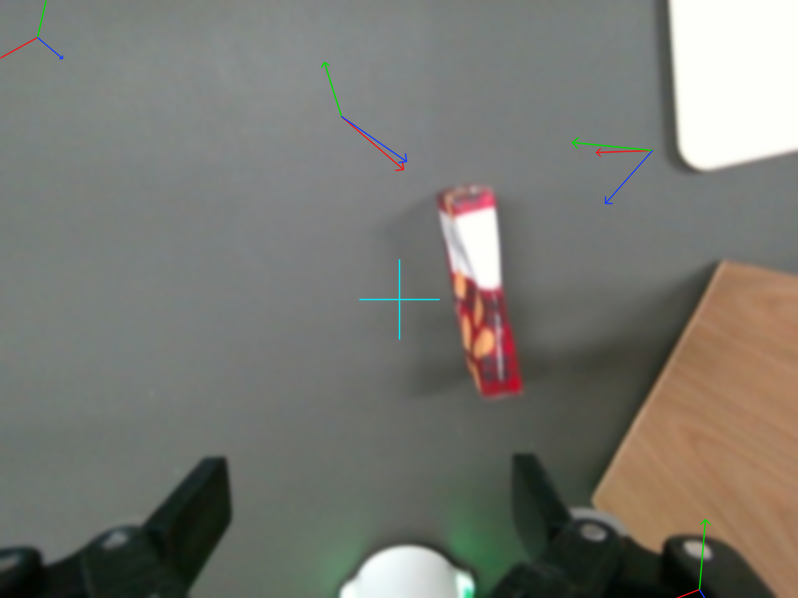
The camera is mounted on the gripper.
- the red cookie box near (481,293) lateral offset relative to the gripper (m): right 0.09
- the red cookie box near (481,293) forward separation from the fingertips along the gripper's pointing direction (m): 0.31
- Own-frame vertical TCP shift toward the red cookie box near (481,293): up
